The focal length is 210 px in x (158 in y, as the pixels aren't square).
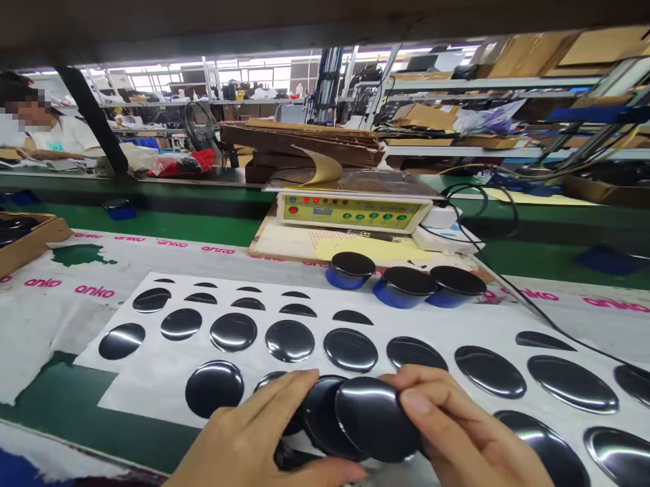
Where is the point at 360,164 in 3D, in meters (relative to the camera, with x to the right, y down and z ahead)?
(0.095, -0.304, 0.668)

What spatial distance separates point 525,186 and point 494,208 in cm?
21.3

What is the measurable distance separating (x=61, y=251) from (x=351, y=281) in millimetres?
529

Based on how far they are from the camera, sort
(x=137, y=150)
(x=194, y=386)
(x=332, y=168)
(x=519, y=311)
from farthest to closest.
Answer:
(x=137, y=150)
(x=332, y=168)
(x=519, y=311)
(x=194, y=386)

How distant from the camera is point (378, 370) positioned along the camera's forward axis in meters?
0.24

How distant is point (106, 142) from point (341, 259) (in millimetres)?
908

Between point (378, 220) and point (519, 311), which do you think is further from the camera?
point (378, 220)

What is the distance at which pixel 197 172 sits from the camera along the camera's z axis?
70.7 cm

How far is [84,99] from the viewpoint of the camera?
0.44m

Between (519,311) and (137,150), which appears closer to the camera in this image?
(519,311)

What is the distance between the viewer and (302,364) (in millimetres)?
229

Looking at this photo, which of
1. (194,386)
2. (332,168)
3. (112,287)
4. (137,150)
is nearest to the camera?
(194,386)

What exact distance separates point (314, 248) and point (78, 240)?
468mm

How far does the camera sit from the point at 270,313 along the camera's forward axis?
0.27 m

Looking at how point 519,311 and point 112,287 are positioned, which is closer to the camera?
point 112,287

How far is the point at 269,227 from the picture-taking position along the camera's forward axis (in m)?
0.43

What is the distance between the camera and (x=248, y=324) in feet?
0.81

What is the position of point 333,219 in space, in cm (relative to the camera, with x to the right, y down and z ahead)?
(1.3, -6.3, 44.0)

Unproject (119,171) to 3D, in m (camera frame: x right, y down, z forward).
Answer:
(-0.756, -0.364, 0.603)

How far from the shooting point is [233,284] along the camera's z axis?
0.967 ft

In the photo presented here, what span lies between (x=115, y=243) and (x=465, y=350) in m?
0.57

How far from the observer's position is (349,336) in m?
0.27

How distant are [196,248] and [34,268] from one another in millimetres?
288
